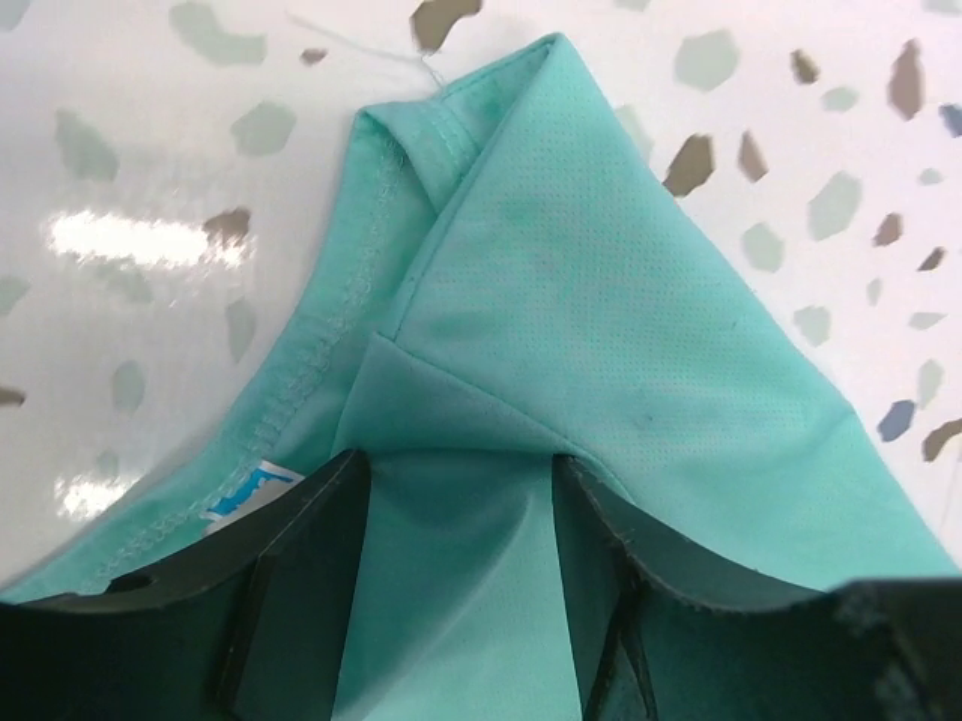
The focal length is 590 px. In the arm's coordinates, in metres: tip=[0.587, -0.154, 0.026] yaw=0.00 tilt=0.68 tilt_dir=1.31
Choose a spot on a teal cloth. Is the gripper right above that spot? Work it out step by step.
Teal cloth: at (516, 304)
Where the gripper would land: (453, 452)
Error right in the image ≈ 0.017 m
Error up in the image ≈ 0.039 m
Image right, in the arm's axes = (cos(yaw), sin(yaw)) = (cos(0.00), sin(0.00)) = (1.000, 0.000)
Image up, in the arm's axes = (-sin(yaw), cos(yaw)) = (0.000, 1.000)
Move = error right · image right + error up · image up = 0.017 · (1.000, 0.000) + 0.039 · (0.000, 1.000) = (0.017, 0.039) m
Target = tip + move = (0.587, -0.154) + (0.017, 0.039) = (0.604, -0.115) m
Distance to move = √(0.017² + 0.039²) = 0.043 m
Lined up (within 0.02 m)? 0.043 ≥ 0.02, so no
